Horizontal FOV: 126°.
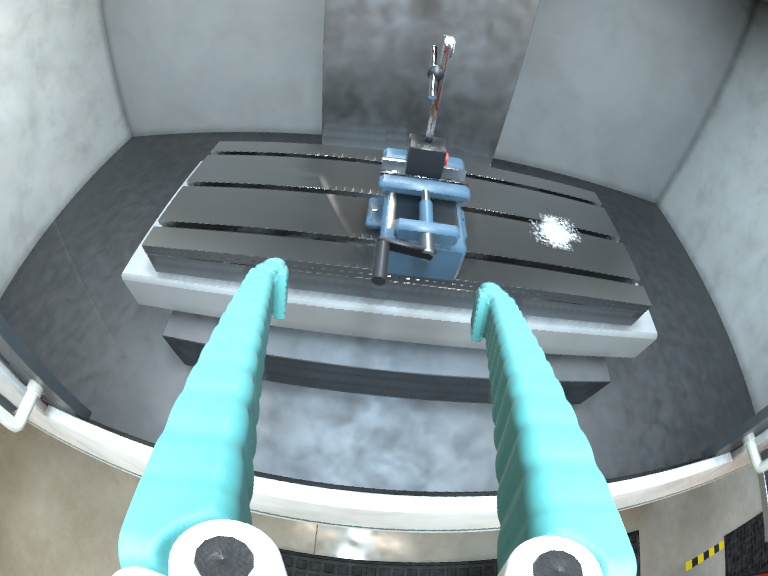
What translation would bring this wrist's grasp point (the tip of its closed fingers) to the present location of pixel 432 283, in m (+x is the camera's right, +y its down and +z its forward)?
(0.081, -0.015, 0.257)

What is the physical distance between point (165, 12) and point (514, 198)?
1.57 m

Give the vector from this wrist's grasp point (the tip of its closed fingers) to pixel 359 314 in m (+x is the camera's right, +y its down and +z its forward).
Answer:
(-0.040, 0.039, 0.306)

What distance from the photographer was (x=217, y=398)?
3.45 inches

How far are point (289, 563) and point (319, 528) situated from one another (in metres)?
0.18

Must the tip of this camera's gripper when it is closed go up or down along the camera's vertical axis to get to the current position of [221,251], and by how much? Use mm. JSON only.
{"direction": "up", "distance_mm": 69}

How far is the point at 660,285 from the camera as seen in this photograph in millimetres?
1095

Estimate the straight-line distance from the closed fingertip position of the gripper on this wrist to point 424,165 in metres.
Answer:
0.31

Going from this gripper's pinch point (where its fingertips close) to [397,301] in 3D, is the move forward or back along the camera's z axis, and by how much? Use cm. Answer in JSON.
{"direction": "forward", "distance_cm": 30.7}

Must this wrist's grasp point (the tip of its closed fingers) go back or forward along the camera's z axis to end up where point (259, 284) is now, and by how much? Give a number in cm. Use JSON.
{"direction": "back", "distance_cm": 7.7}

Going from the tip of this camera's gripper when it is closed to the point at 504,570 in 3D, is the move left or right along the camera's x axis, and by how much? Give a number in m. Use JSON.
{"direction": "right", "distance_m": 0.022}

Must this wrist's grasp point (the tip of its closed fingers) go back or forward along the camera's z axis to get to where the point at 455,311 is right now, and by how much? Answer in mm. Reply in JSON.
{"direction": "forward", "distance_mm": 306}

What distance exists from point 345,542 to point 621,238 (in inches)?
63.99

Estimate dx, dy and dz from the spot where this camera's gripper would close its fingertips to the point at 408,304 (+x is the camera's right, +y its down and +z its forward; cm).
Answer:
(4.5, 2.1, 30.5)

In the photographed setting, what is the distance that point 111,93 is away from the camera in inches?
45.46

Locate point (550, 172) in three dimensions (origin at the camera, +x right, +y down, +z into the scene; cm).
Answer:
(80.5, -55.9, 149.0)

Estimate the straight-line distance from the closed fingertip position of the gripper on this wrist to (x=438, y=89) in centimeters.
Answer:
33.7

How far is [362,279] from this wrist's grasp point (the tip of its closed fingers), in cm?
26.5

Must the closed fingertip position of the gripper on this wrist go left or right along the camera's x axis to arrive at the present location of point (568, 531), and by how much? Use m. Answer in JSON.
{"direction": "right", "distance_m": 0.040}

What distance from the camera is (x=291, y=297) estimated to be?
596mm
